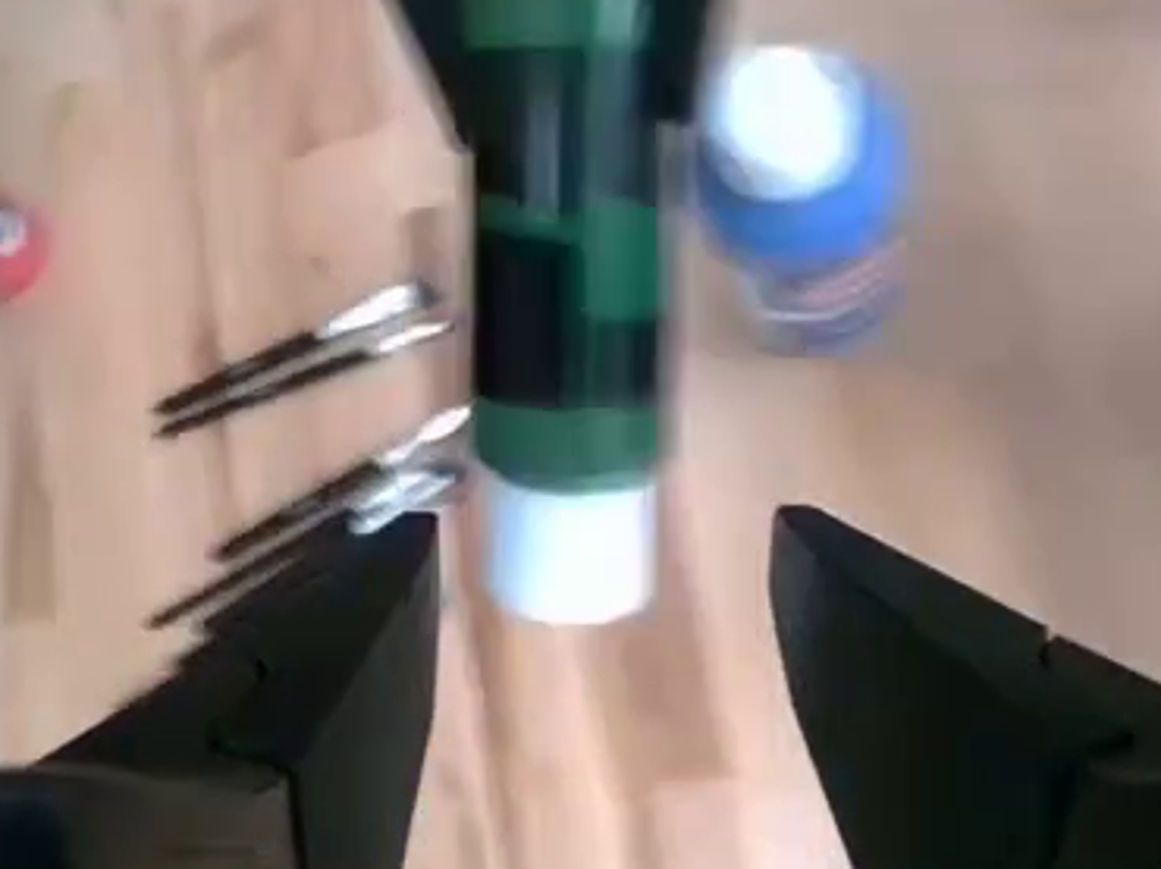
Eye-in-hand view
To fit around the white cap @ (x=572, y=556), the fingers should spread 27 mm.
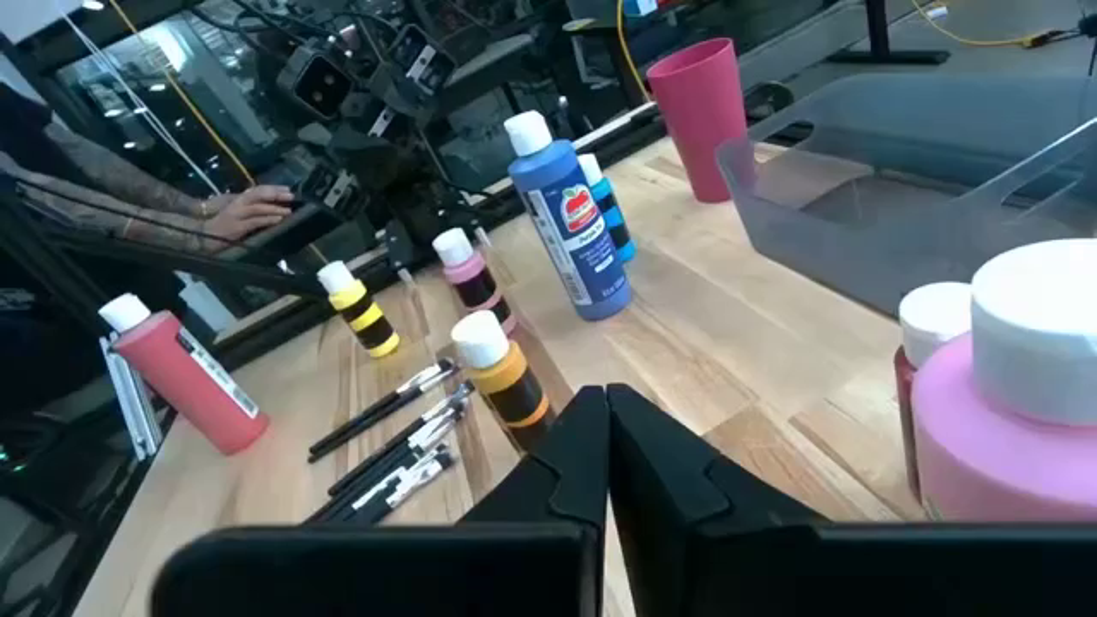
To fit around the red bottle @ (x=158, y=345), the fingers should spread 52 mm.
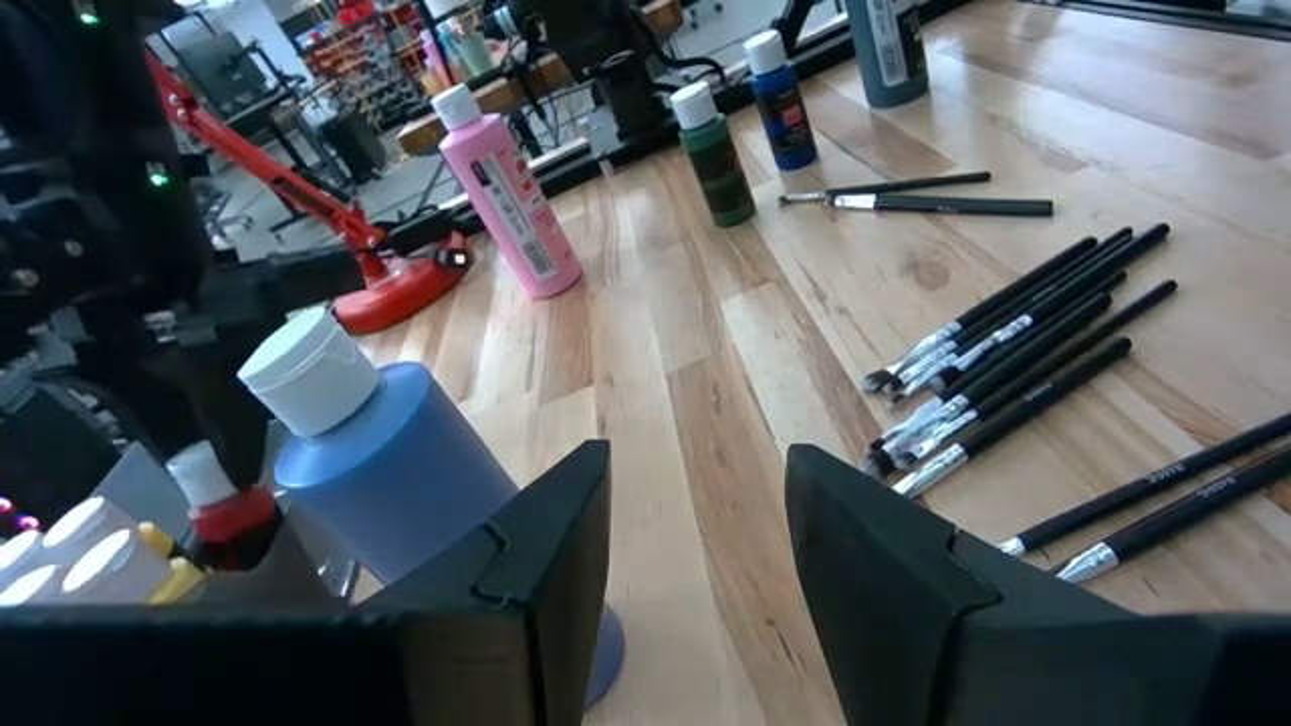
To fit around the pink bottle @ (x=477, y=148), the fingers should spread 47 mm.
